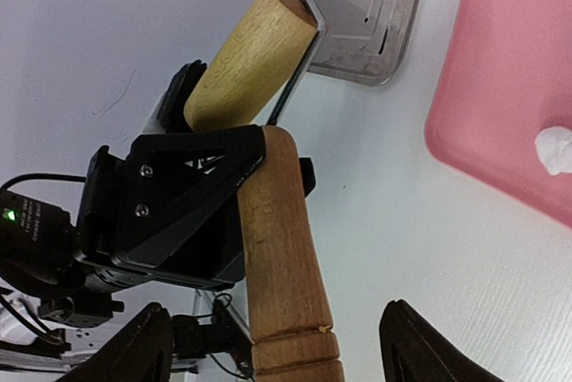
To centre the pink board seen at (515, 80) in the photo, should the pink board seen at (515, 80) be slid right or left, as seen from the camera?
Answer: left
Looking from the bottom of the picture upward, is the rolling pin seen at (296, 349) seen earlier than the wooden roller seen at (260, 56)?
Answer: yes
